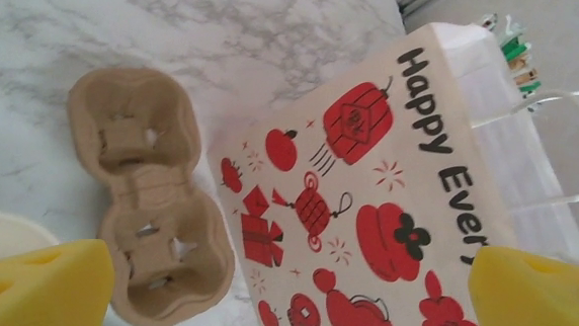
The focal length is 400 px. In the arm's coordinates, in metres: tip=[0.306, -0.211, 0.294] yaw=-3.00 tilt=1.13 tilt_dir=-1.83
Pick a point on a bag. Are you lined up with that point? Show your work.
Bag: at (364, 199)
Where the gripper would land if it went straight down: (55, 309)
Error right in the picture ≈ 0.146 m
Error up in the picture ≈ 0.072 m
Picture right, in the arm's axes = (cos(yaw), sin(yaw)) = (cos(-3.00), sin(-3.00)) = (-0.990, -0.141)
Picture up, in the arm's axes = (-sin(yaw), cos(yaw)) = (0.141, -0.990)
Move = error right × picture right + error up × picture up = 0.146 × (-0.990, -0.141) + 0.072 × (0.141, -0.990) = (-0.134, -0.092) m
New position = tip + move = (0.306, -0.211) + (-0.134, -0.092) = (0.172, -0.303) m
Distance to move = √((-0.134)² + (-0.092)²) = 0.163 m
Lined up (within 0.02 m)? 0.163 ≥ 0.02, so no
